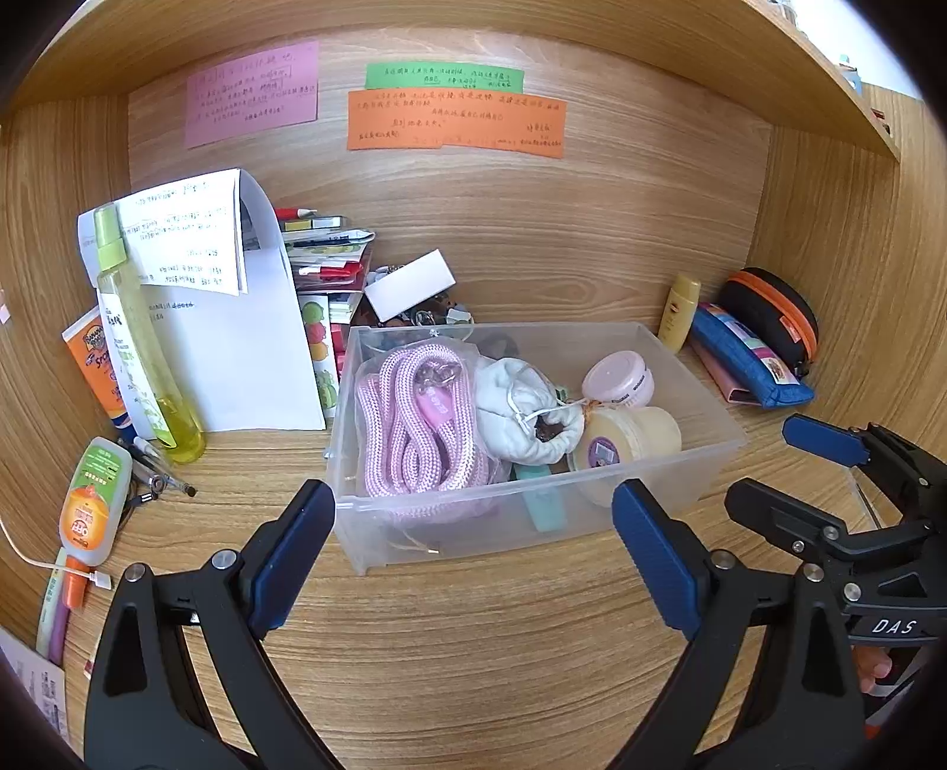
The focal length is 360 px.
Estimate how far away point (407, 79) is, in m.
0.239
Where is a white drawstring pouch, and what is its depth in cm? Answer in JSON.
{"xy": [514, 394], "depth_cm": 20.9}
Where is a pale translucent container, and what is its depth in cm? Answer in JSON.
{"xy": [563, 351], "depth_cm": 31.3}
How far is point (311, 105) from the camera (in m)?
0.234
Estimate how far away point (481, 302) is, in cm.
38.8
